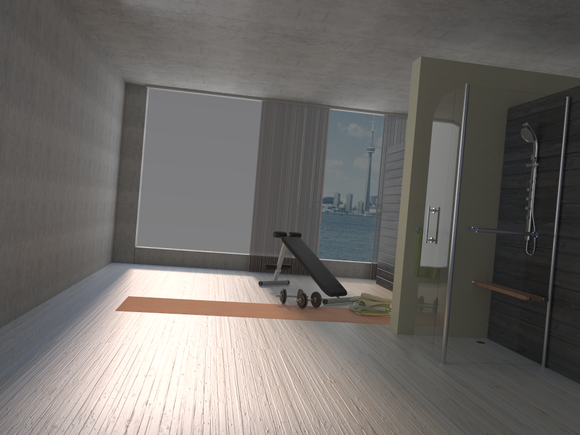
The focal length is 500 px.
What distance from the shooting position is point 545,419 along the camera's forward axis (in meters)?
2.79

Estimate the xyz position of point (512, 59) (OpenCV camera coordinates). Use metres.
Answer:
(2.29, -1.62, 5.15)

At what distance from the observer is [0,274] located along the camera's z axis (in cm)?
360

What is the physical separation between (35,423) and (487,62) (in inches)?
202

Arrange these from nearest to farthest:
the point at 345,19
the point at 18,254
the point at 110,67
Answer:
the point at 18,254 → the point at 345,19 → the point at 110,67

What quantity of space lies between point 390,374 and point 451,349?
25.0 inches

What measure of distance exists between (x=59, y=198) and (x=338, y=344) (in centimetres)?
300

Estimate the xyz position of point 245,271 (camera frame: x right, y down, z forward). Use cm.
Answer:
(-71, 86, 802)

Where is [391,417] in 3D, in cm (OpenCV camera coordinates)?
(53, 105, 264)

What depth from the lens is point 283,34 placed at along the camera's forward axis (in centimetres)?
498

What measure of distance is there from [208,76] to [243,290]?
2953 millimetres

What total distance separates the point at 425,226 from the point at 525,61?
7.67 ft

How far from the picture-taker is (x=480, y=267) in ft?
12.3

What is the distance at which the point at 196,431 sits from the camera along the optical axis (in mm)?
2292

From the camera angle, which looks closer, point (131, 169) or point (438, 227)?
point (438, 227)

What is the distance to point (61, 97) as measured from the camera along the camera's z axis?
4.66 meters

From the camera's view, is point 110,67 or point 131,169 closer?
point 110,67

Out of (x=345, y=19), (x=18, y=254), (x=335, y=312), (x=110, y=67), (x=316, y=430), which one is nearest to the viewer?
(x=316, y=430)

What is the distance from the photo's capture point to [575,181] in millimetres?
3703

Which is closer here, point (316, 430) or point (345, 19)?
point (316, 430)

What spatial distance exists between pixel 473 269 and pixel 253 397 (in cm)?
193

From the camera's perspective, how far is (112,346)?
11.3 ft

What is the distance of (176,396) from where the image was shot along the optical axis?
2.68m
